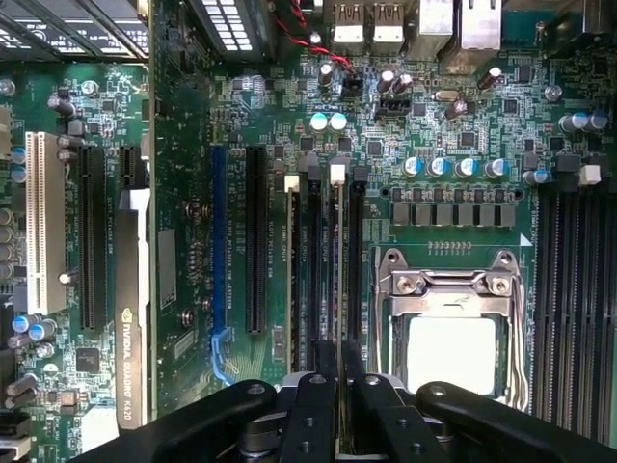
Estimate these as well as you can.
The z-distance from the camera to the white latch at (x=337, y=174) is 0.17 m.
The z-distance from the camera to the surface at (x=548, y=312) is 0.19 m.
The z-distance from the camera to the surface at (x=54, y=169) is 0.18 m.
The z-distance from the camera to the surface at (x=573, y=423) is 0.19 m.
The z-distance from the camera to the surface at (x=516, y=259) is 0.19 m.
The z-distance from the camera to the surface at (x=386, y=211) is 0.19 m.
